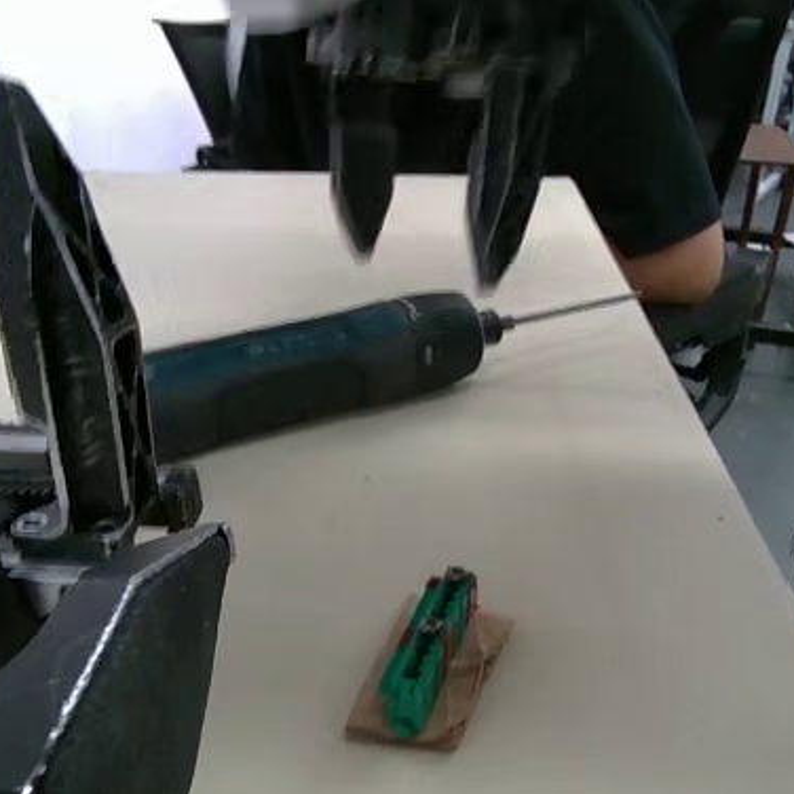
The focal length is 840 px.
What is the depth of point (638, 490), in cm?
28.9
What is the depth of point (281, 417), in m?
0.31
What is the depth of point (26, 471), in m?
0.17
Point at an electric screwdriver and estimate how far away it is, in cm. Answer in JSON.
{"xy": [241, 385], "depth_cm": 29.7}
